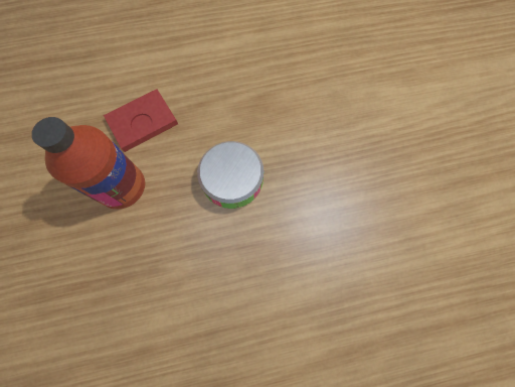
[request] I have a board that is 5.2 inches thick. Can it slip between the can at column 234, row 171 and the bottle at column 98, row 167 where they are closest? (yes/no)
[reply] No.
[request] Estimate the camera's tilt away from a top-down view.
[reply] 17 degrees.
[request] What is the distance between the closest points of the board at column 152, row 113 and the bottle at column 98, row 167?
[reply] 0.7 inches.
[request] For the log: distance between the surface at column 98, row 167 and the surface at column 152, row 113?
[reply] 6.1 inches.
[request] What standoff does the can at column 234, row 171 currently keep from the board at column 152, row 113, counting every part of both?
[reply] 3.0 inches.
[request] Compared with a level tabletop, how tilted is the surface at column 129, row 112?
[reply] 1 degree.
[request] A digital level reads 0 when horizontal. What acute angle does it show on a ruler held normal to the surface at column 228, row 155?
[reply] 90 degrees.
